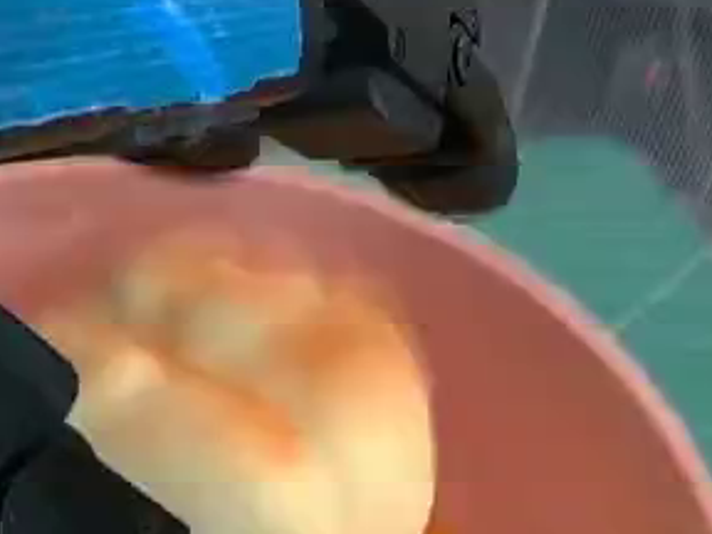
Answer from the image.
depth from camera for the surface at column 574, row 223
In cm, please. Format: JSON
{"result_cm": 40.3}
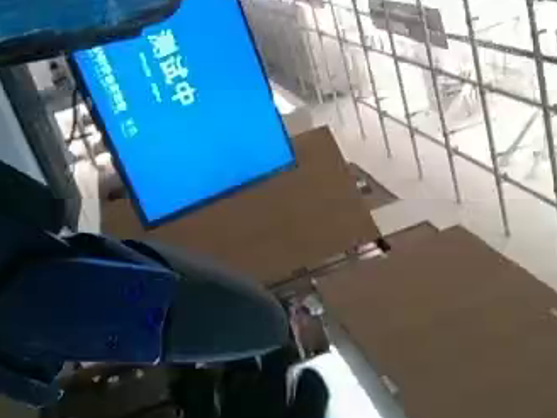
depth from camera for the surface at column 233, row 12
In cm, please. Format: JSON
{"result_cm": 126.1}
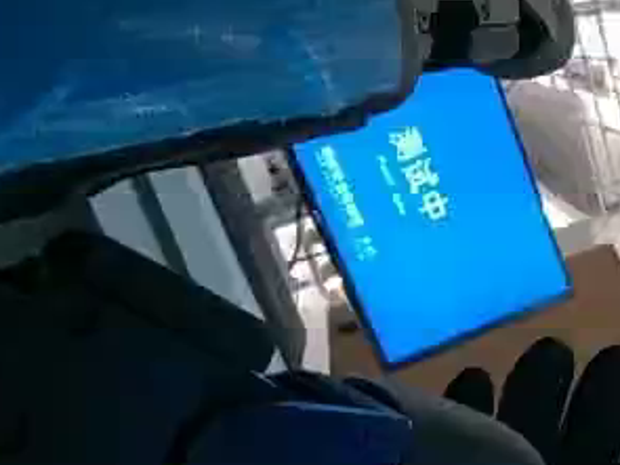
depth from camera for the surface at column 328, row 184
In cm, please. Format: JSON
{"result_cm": 126.1}
